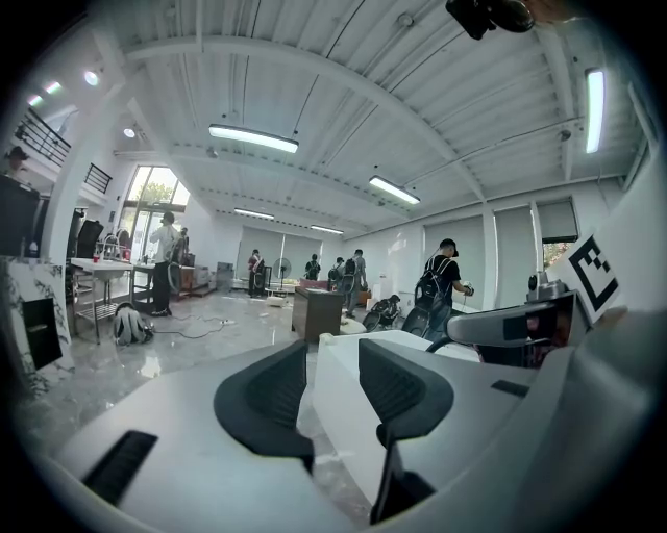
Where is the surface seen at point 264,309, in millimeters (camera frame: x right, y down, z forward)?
(-1998, 1315, 4010)

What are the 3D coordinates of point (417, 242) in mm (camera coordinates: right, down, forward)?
(2678, -667, 4907)

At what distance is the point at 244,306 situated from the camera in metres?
3.957

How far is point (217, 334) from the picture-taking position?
6.876 feet

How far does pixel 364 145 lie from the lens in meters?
2.404

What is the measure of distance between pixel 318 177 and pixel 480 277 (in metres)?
4.711

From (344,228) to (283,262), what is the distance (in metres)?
2.803

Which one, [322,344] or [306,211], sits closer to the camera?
[322,344]

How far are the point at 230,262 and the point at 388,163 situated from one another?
6.164 metres

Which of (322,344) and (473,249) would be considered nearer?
(322,344)

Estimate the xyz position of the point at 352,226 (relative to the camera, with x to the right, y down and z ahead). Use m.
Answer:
(0.650, -1.469, 6.372)

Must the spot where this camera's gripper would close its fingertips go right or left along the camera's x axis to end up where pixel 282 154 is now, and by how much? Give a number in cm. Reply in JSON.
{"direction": "left", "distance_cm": 109.7}

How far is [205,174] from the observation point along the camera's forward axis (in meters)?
3.142

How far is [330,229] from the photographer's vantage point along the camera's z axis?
6.264 m

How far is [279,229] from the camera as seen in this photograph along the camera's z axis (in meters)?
5.844

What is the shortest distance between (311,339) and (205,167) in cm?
455.5

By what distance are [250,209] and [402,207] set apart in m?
5.094

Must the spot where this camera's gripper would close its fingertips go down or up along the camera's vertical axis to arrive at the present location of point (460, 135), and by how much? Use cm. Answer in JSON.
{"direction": "up", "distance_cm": 208.2}

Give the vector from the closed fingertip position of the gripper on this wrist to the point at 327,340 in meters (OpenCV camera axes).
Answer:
(-0.074, 0.514, 0.949)

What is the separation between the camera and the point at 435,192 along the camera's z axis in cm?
353.4

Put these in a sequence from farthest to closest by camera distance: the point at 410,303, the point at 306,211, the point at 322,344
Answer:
the point at 306,211
the point at 410,303
the point at 322,344

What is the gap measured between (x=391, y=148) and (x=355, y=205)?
255.6cm

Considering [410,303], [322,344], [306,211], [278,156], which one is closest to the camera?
[322,344]

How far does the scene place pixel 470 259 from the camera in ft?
11.391

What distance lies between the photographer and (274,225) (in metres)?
5.754

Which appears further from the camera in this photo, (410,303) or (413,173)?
(410,303)

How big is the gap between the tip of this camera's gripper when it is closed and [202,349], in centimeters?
260.3
